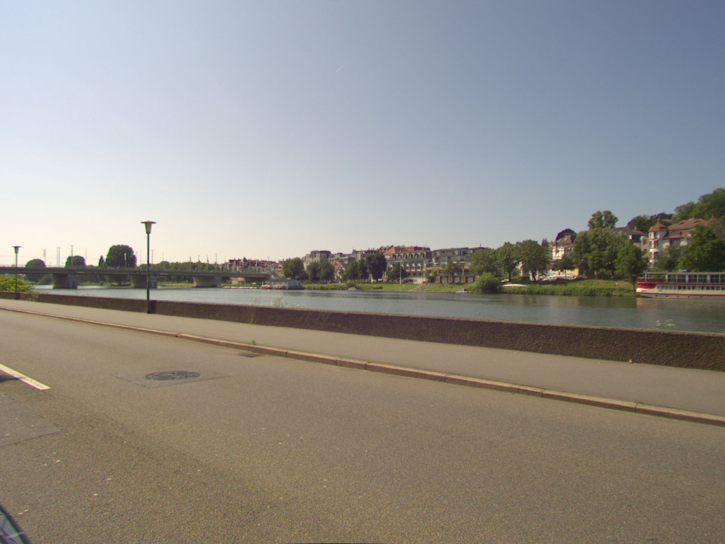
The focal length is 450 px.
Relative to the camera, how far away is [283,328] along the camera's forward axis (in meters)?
13.8

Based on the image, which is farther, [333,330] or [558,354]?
[333,330]

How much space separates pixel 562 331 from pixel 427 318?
2935 mm

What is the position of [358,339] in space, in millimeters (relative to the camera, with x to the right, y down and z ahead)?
(-101, 1641, 11272)

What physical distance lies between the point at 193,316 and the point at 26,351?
7.81 m

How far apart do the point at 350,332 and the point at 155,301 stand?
38.3 ft

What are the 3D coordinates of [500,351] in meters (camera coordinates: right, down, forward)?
(2.80, 1.58, 9.41)

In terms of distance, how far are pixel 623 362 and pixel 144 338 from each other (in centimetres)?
1134

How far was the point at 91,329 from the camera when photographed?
14.6m

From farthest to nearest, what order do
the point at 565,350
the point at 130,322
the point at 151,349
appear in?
the point at 130,322 → the point at 151,349 → the point at 565,350

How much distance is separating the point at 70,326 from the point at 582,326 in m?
16.0

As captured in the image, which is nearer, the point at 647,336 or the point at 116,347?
the point at 647,336

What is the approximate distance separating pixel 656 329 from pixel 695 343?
1.82 ft

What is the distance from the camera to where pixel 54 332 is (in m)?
13.7

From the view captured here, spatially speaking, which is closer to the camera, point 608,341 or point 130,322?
point 608,341

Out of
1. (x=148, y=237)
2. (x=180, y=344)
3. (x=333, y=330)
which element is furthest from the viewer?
(x=148, y=237)

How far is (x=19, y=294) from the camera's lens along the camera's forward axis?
105 ft

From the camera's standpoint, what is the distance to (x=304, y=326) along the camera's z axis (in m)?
13.2

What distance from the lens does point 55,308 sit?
965 inches

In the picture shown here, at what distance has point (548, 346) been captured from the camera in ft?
29.8

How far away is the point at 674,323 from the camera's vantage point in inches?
353

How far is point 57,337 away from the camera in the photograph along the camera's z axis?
39.4ft

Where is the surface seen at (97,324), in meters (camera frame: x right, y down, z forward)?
(-9.42, 1.82, 15.58)
